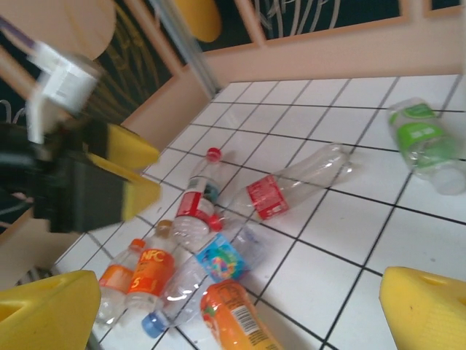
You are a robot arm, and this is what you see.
Along where the gripper points, the separation between its tips and the orange bottle at pixel (230, 316) is 152 millimetres.
To aim directly at the orange bottle at pixel (230, 316), the end effector must shift, in its own camera frame, down.
The arm's lateral step to align the jaws with the orange bottle at pixel (230, 316) is 5 millimetres left.
